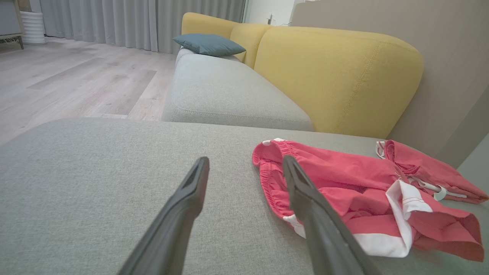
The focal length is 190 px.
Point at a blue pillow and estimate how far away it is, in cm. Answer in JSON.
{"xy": [212, 45], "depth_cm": 154.8}
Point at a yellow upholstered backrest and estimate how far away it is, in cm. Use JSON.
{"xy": [347, 73], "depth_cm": 65.3}
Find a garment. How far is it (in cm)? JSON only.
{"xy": [396, 220], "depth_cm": 22.0}
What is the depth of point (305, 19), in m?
1.474
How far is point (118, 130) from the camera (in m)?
0.349
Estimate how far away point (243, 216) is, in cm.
23.1
